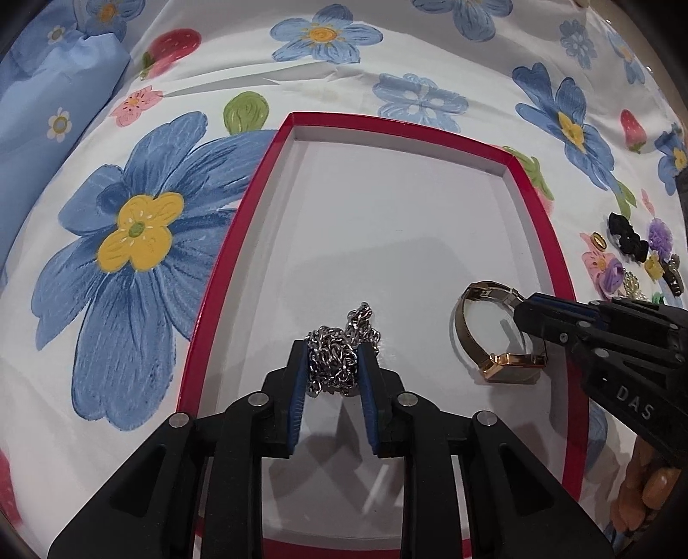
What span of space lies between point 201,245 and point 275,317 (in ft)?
0.235

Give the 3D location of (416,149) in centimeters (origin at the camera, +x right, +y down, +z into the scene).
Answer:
(7.4, -11.7, 20.4)

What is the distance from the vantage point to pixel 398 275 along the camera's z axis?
15.2 centimetres

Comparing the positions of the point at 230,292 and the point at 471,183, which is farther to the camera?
the point at 471,183

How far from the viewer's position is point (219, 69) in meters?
0.233

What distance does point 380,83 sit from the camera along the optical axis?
234mm

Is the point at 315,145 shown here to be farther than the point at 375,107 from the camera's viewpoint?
No

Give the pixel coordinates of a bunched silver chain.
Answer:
[340,344]

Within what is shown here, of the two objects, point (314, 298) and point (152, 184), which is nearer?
point (314, 298)

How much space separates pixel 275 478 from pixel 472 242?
7.32 inches

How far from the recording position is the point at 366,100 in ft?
0.779

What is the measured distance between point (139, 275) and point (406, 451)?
7.16 inches

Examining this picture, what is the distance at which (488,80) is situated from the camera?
9.68 inches

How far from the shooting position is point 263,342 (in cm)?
13.2

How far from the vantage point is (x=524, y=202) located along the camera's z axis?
174 mm

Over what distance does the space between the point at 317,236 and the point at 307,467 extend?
13.0 centimetres

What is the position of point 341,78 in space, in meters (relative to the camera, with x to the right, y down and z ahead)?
(0.011, -0.230, 0.234)

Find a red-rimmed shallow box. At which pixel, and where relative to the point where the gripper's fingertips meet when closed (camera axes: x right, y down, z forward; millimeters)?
(241,241), offset (-51, -58, 13)

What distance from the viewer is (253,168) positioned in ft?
0.614
